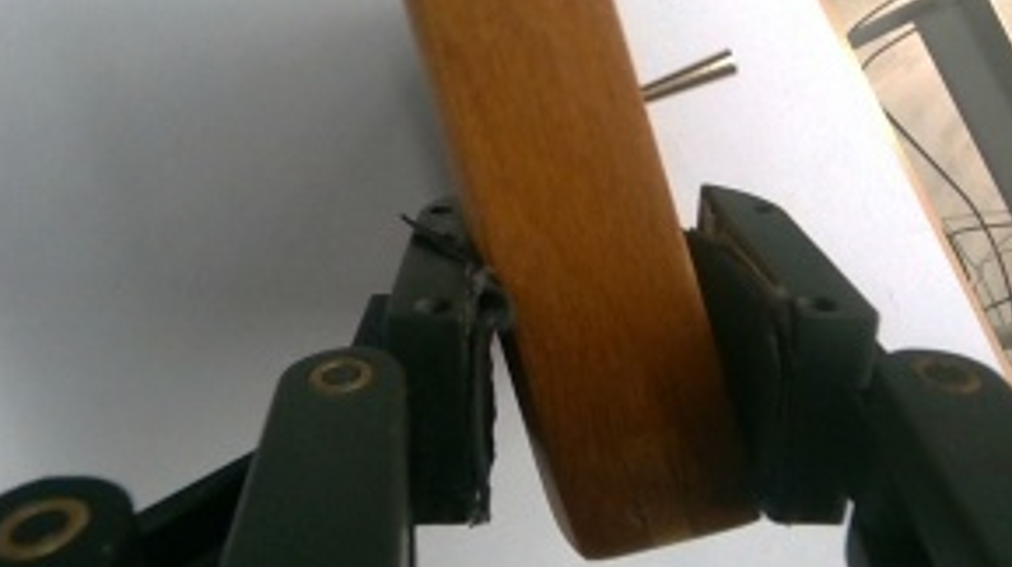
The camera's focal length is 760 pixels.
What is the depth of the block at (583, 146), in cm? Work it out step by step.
True span ≈ 2.5 cm
Endpoints: (458, 183), (653, 126)
Apparent span = √((653 − 458)² + (183 − 126)²) = 203 px
Distance = focal length × true span ÷ apparent span = 760 × 2.5 ÷ 203 = 9.4 cm
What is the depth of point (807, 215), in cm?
34.4
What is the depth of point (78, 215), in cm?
16.4
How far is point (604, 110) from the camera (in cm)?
9.4
